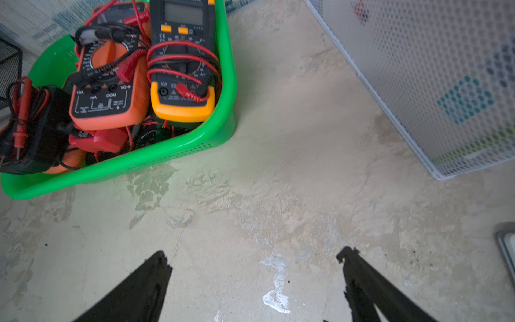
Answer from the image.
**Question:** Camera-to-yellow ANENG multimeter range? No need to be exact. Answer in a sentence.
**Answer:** From the viewpoint of this photo, the yellow ANENG multimeter is 0.19m away.

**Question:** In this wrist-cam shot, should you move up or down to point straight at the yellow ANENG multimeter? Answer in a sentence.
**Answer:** In the gripper's camera frame, the direction toward the yellow ANENG multimeter is up.

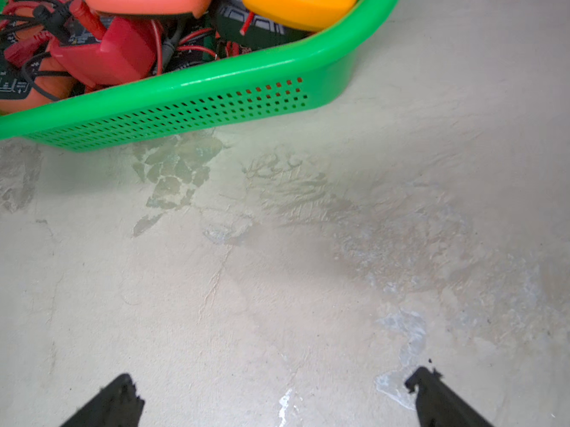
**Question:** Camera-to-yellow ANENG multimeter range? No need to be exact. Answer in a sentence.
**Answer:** From the viewpoint of this photo, the yellow ANENG multimeter is 0.15m away.

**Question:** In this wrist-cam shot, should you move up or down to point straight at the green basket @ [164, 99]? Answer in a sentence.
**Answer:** In the gripper's camera frame, the direction toward the green basket is up.

